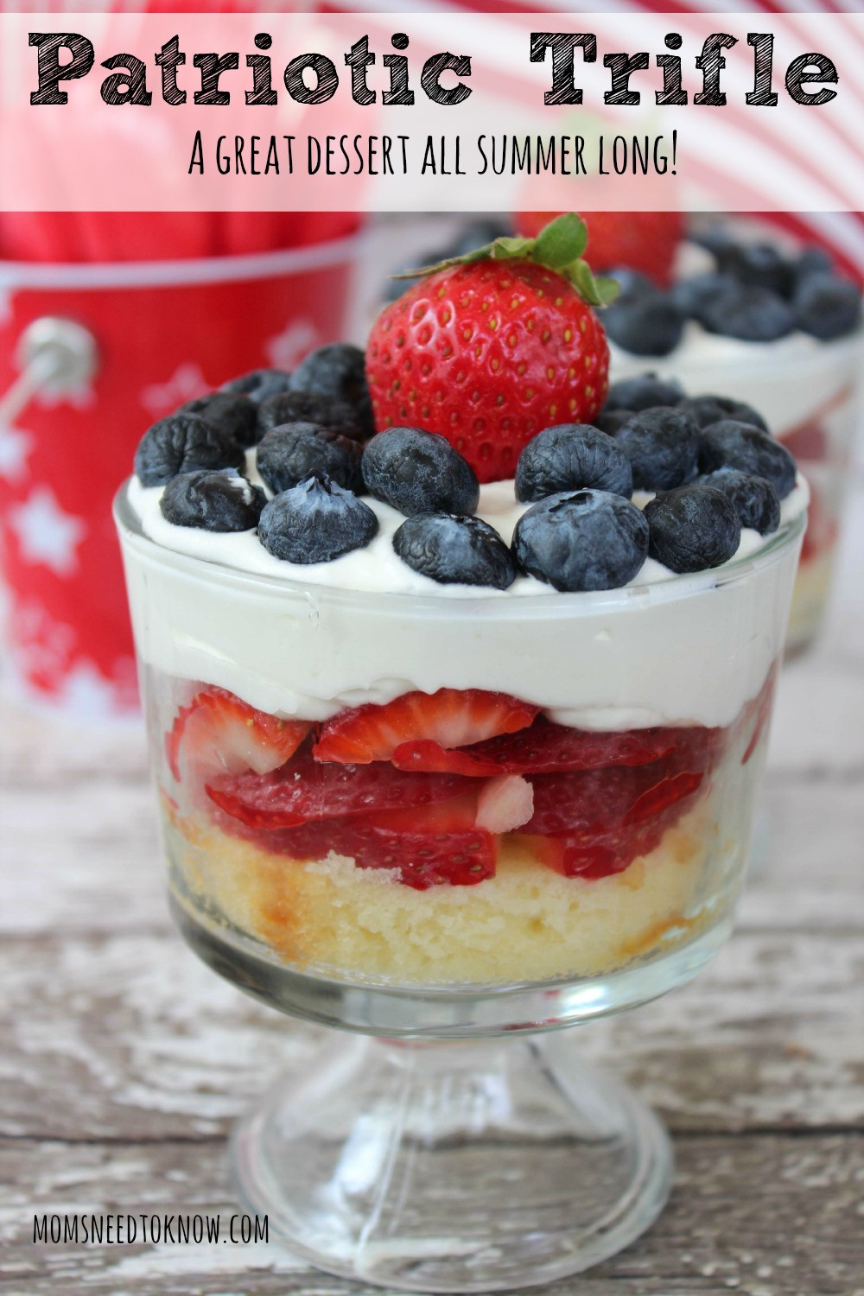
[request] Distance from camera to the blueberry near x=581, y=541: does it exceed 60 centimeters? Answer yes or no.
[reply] No
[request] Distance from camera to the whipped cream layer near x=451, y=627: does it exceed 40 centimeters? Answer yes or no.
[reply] No
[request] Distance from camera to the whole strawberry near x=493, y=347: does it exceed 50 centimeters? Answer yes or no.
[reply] No
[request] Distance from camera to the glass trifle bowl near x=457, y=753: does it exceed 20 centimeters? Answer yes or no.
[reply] Yes
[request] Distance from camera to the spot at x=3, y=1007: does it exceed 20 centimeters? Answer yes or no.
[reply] Yes
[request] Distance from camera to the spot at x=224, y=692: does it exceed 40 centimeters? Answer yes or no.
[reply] No
